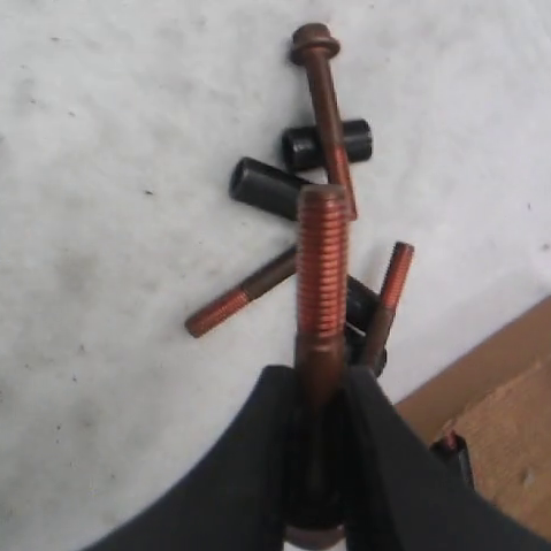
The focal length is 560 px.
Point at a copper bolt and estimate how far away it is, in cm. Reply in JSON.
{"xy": [322, 204], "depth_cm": 10.3}
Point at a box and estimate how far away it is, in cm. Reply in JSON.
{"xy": [550, 403], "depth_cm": 31.6}
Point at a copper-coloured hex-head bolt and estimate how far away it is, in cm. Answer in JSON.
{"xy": [314, 45], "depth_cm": 21.9}
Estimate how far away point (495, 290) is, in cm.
28.9
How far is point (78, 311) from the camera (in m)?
0.23
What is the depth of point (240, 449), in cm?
8.3
